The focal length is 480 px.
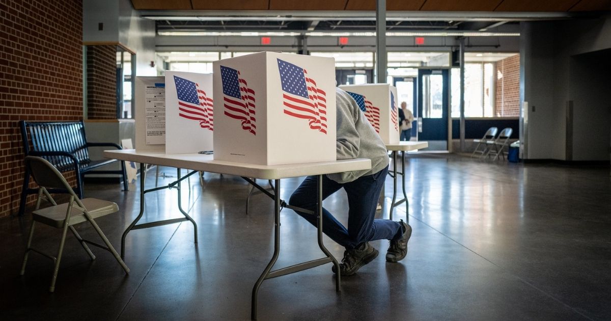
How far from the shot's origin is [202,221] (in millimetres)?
4469

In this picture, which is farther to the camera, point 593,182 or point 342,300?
point 593,182

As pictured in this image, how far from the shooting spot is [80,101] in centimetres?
684

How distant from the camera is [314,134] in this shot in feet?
7.47

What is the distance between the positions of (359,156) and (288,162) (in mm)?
569

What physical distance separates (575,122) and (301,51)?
22.8ft

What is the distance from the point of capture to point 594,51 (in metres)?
9.55

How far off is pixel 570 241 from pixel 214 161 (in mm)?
2991

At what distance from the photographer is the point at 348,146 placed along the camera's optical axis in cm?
249

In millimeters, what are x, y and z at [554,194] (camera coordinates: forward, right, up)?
(6215, 3253, -442)

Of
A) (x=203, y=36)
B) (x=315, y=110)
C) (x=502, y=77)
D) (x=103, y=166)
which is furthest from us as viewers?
(x=502, y=77)

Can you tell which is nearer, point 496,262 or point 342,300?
point 342,300

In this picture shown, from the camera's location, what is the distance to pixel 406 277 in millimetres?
2861

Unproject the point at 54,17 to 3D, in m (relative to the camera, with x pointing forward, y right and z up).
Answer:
(5.85, -3.09, 1.75)

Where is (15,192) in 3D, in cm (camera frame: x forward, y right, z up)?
(495, -302, -34)

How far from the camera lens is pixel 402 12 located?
8.20 meters

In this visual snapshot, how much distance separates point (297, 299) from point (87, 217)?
1.33 m

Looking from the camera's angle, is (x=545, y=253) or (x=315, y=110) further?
(x=545, y=253)

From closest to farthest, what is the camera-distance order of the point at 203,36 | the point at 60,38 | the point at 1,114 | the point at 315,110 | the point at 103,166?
the point at 315,110, the point at 1,114, the point at 60,38, the point at 103,166, the point at 203,36

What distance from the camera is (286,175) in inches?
79.3

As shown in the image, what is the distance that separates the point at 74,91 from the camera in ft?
21.6

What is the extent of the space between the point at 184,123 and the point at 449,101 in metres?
12.3

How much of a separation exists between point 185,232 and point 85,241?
103 centimetres
